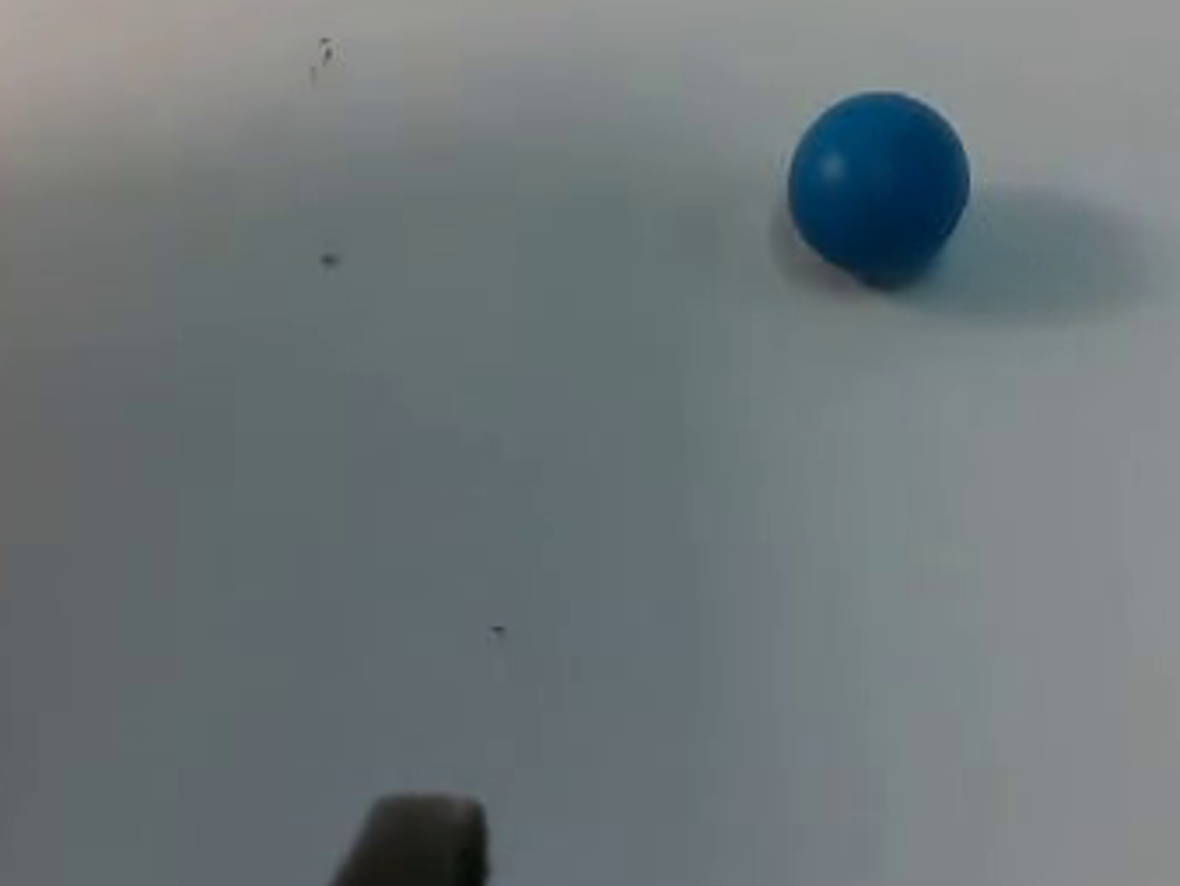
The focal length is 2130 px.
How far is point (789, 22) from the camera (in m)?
0.588
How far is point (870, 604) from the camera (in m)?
0.463
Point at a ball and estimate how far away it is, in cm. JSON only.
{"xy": [880, 183], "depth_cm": 49.5}
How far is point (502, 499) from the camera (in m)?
0.487
